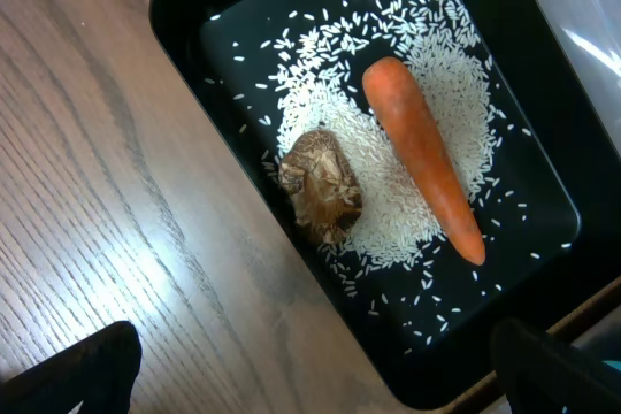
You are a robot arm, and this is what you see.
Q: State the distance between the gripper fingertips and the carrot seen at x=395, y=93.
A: 155 mm
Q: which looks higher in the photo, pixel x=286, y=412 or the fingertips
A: the fingertips
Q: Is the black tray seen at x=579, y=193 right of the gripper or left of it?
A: right
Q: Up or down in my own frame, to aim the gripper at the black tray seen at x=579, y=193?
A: down
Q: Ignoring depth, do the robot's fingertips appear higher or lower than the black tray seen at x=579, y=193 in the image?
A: lower
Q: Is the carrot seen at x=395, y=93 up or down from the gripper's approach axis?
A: up
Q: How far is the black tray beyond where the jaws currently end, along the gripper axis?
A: 158 mm
